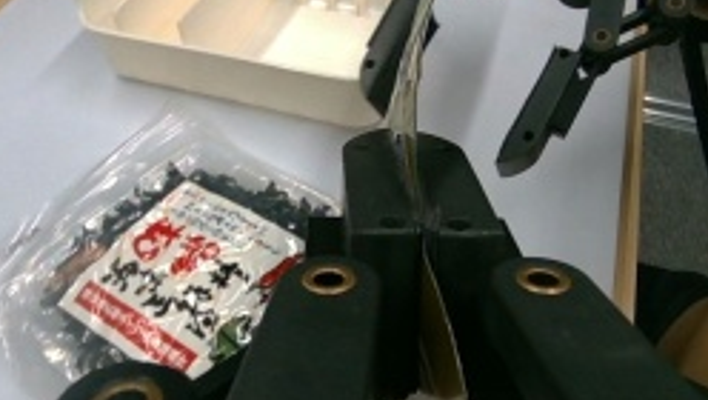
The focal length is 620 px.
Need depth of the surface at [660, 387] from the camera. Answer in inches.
2.3 inches
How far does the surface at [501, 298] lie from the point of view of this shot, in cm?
7.4 centimeters
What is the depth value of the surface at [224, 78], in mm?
413 millimeters
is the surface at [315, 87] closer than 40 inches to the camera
yep
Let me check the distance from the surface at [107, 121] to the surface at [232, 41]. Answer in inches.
4.2 inches
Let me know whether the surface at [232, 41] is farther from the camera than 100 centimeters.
nope
